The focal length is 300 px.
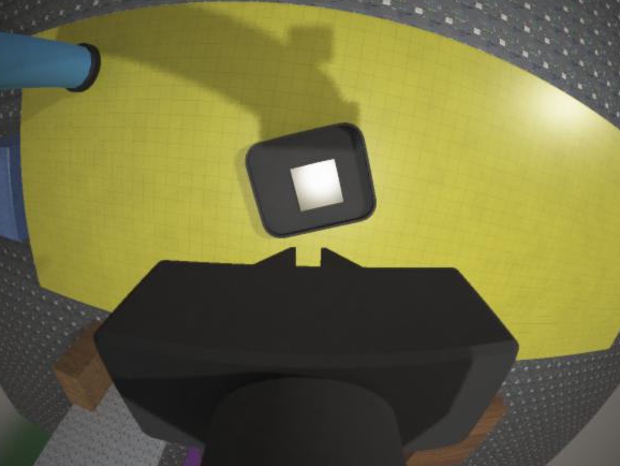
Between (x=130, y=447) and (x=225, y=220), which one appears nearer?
(x=225, y=220)

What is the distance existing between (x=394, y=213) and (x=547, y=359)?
2.463 metres

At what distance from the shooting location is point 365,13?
104.8 centimetres

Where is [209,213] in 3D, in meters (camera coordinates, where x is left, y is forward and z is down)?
(0.158, 0.451, -0.031)

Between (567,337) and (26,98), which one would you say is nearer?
(26,98)

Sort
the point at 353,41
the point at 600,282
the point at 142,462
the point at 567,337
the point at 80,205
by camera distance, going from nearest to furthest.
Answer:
the point at 353,41
the point at 80,205
the point at 600,282
the point at 567,337
the point at 142,462

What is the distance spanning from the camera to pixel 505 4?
958 millimetres

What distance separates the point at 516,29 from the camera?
100.1 centimetres

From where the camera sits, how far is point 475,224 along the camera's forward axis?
44.6 cm

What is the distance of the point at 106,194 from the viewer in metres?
0.443

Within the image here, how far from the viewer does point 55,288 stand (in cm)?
52.1

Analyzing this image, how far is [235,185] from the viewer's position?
43.5cm

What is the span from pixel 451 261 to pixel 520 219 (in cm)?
15.7

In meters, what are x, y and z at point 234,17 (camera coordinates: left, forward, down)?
(0.112, 0.347, -0.315)

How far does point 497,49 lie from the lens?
1.057 metres

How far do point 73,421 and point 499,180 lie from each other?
7.563 feet

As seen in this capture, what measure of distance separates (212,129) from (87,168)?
0.264 metres
